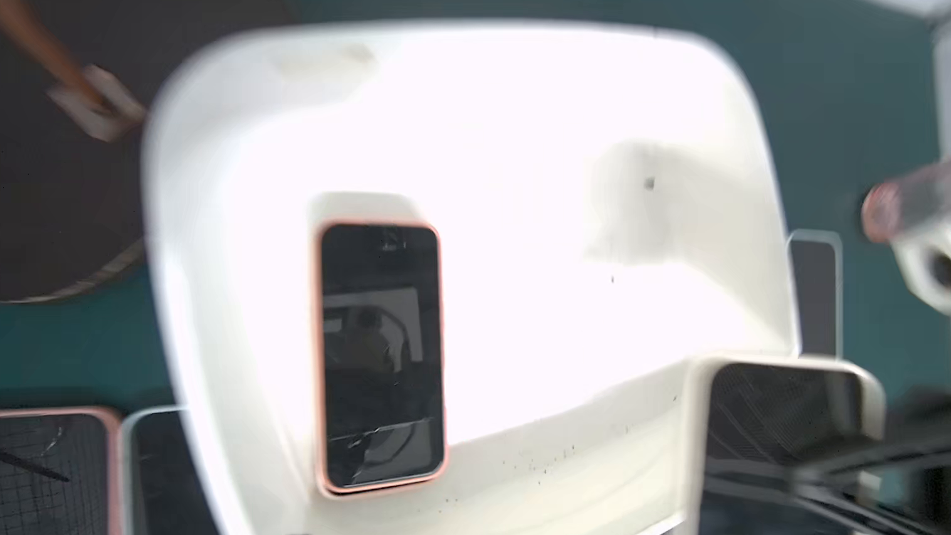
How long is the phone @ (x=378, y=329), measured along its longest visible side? 14.7 cm
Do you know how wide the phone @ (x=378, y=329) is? 7.0 cm
